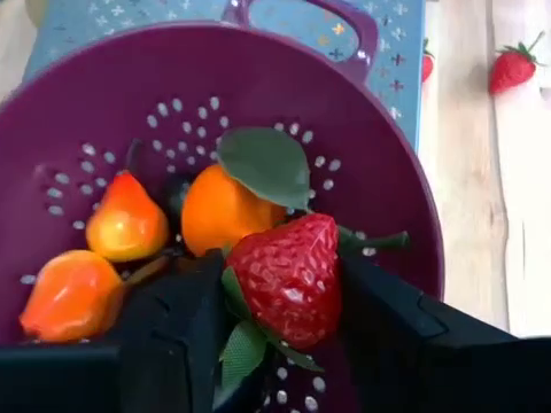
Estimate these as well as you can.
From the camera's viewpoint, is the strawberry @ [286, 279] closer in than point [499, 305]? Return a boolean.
true
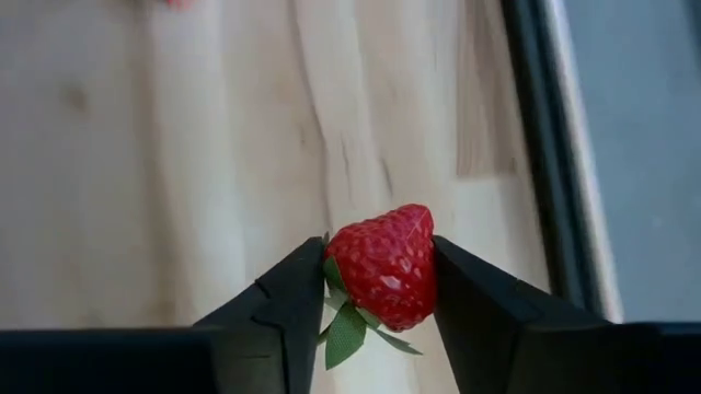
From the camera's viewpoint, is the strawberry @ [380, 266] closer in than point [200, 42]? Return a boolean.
true
